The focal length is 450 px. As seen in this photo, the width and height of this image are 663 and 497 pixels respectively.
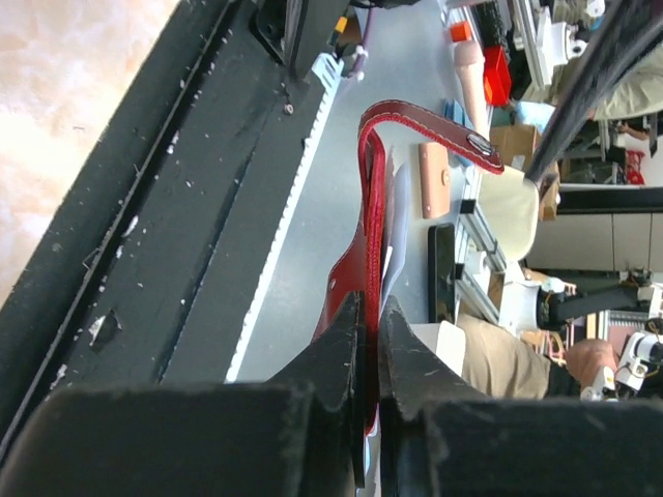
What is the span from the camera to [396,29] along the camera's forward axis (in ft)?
1.851

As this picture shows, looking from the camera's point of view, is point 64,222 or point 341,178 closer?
point 64,222

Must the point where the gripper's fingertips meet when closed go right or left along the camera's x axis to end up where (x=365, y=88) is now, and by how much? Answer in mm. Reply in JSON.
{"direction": "right", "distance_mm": 26}

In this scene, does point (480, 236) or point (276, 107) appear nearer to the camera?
point (276, 107)

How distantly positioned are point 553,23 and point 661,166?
12.479ft

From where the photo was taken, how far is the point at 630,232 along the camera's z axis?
3881 millimetres

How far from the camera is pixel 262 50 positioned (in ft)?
1.235

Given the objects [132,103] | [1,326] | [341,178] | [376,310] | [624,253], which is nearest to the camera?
[376,310]

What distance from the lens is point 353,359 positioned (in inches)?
3.54

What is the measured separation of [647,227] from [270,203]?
4.481 m

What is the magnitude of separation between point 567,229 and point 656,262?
2.740 ft

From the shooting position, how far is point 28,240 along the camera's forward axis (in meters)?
0.244

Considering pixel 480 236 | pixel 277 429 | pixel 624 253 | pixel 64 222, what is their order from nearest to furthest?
1. pixel 277 429
2. pixel 64 222
3. pixel 480 236
4. pixel 624 253

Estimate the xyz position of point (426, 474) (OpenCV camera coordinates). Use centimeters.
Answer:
(0.7, 1.7, 3.3)

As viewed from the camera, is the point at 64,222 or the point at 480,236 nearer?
the point at 64,222

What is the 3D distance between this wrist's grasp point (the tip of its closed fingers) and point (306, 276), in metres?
0.278

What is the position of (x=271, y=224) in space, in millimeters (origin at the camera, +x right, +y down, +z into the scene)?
(-49, -21, 385)

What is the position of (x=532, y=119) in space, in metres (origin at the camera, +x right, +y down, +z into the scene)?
(1.445, -0.925, 3.083)

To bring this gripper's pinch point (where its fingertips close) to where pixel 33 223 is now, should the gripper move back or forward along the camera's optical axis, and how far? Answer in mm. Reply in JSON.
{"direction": "forward", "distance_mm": 98}

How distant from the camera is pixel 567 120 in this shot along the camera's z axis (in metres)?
0.123

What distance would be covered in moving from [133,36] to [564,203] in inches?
178.89

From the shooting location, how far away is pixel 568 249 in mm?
4266

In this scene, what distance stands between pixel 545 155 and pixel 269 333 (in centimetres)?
29.8

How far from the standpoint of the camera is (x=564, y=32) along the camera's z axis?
117.7 cm

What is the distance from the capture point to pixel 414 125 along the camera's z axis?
0.427ft

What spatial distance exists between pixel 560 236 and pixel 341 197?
4401mm

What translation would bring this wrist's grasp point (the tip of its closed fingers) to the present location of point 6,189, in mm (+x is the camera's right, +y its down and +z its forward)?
(-175, -49, 88)
